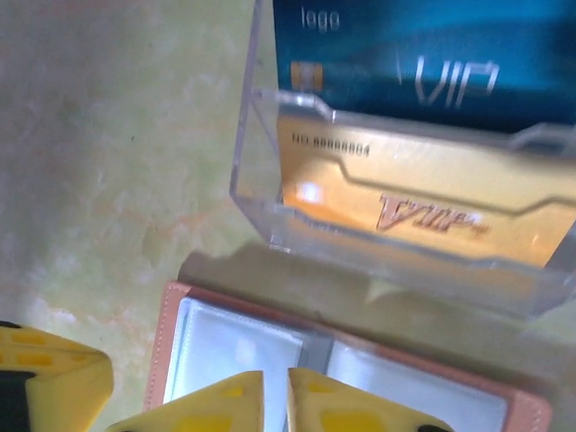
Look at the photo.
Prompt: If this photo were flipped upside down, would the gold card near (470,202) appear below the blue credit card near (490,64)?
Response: No.

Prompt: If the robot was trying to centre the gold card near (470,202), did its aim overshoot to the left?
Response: Yes.

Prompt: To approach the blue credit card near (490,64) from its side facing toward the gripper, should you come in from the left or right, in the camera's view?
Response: Left.

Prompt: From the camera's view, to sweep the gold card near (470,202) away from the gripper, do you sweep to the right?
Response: Yes.

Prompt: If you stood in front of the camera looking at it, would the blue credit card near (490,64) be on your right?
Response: No.

